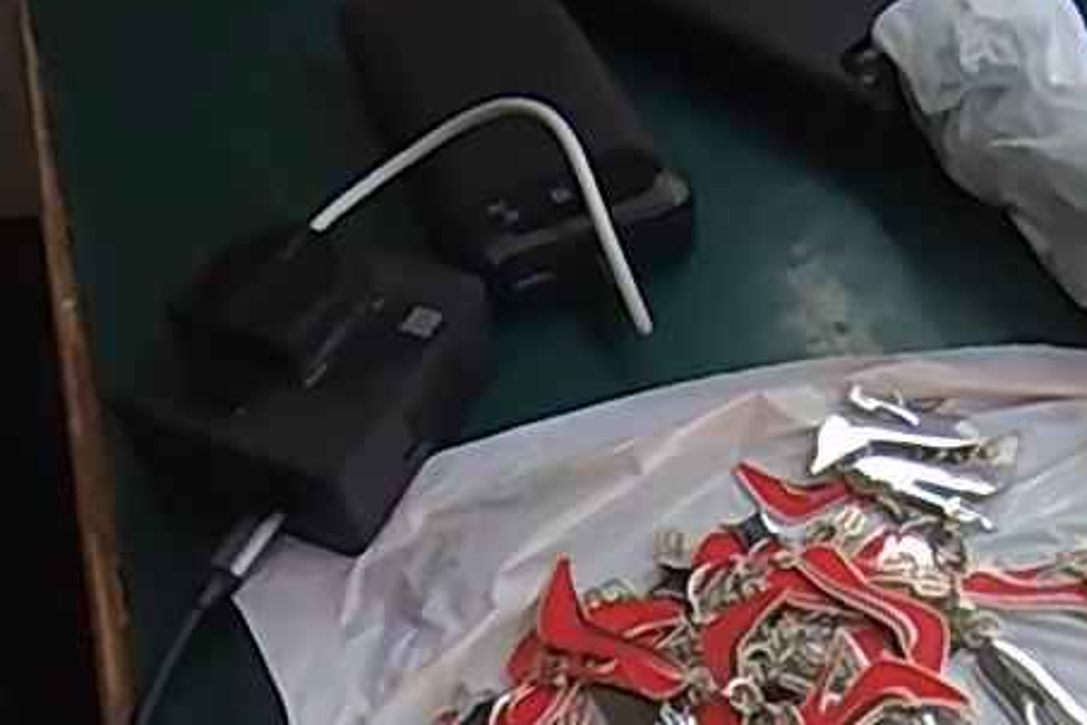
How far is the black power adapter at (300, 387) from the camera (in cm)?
35.7
